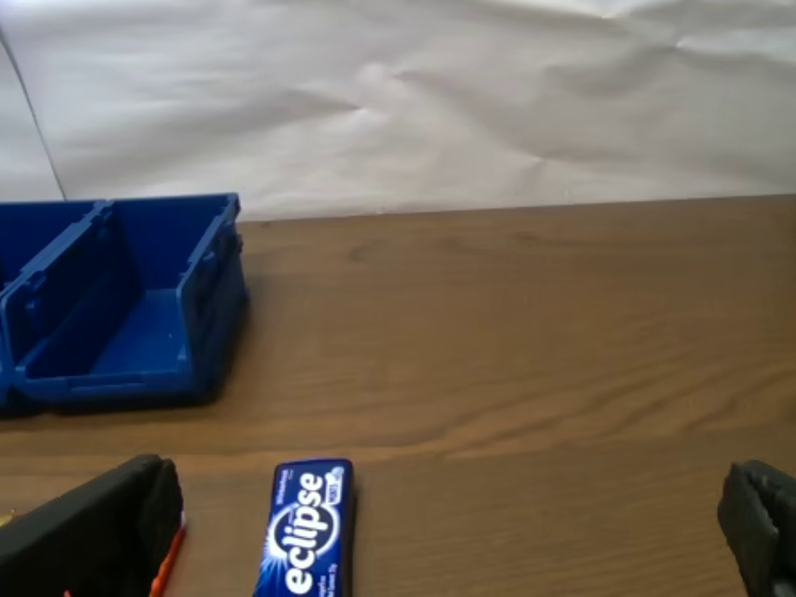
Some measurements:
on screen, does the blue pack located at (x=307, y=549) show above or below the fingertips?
below
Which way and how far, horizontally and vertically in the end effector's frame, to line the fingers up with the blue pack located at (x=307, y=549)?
left: 67 millimeters, down: 149 millimeters
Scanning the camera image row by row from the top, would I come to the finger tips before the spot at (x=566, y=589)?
yes
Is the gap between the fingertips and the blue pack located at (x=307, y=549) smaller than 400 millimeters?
yes
